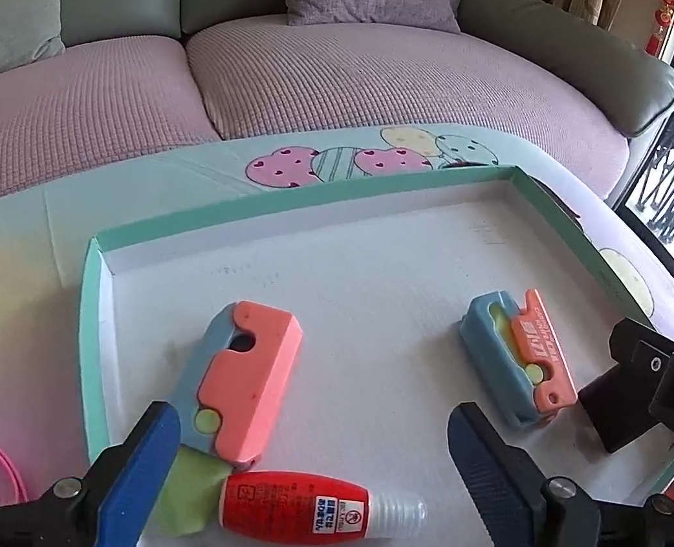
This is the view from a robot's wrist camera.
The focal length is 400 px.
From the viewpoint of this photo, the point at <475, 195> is 0.276 metres away.
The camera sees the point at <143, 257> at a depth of 0.198 metres.
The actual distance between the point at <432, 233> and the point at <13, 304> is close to 0.265 metres.
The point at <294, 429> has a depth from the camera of 0.158 metres.
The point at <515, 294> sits 0.226 metres from the camera.
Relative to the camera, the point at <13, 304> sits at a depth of 0.176 metres.
